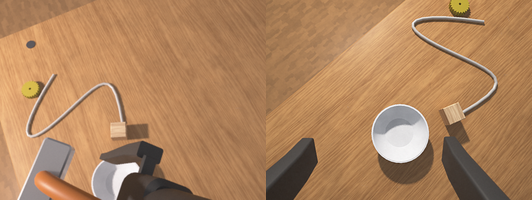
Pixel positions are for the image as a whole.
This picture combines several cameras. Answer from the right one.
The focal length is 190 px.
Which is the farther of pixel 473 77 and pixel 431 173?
pixel 473 77

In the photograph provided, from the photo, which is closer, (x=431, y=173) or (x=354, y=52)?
(x=431, y=173)

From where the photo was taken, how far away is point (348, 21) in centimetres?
139.7

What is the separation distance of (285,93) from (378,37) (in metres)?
1.135

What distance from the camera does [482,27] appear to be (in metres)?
0.448

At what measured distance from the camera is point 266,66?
4.269ft

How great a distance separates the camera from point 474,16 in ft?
1.481

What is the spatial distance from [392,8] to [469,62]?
120.3cm

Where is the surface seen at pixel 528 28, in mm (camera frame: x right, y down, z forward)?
(317, -176, 457)

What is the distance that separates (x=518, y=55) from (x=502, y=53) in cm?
3.9

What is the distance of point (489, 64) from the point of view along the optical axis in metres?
0.434

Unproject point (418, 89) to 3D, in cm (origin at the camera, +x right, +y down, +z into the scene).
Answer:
(4.4, -2.2, 41.2)

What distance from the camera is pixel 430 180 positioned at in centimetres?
38.4

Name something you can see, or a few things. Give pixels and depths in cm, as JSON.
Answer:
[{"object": "gear", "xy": [458, 5], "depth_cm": 43.8}, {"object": "bowl", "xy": [400, 133], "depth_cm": 39.0}, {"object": "block", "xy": [452, 114], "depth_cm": 37.3}]

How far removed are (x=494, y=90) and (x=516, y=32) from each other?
16.3 centimetres

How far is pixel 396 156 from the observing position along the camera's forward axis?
368 millimetres

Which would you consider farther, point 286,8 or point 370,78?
point 286,8

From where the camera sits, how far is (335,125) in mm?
387
